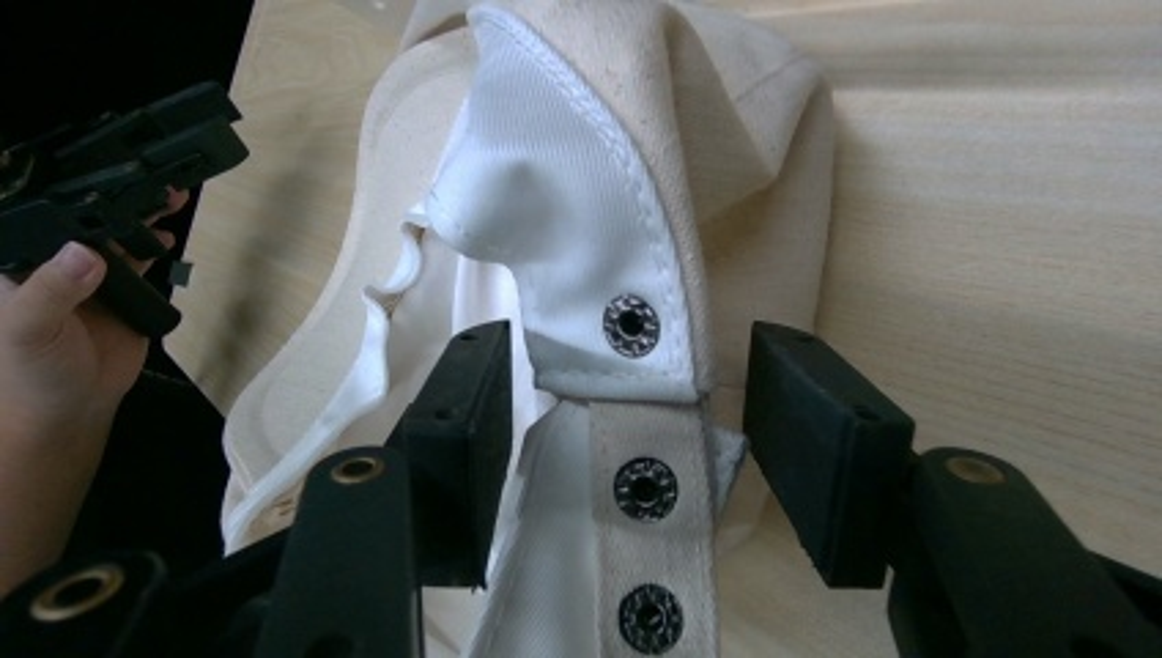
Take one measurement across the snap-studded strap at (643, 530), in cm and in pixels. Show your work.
Real size ≈ 1.5 cm
Edges: (599, 532), (712, 527)
Size in the image = √((712 − 599)² + (532 − 527)²) = 113 px
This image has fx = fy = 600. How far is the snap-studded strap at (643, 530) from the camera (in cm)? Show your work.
Depth = focal length × real size / size in the image = 600 × 1.5 / 113 = 8.0 cm
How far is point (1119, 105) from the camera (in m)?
0.119
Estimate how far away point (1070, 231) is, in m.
0.121
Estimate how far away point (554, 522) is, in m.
0.095
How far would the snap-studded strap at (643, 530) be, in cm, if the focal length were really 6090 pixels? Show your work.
Depth = focal length × real size / size in the image = 6090 × 1.5 / 113 = 80.8 cm
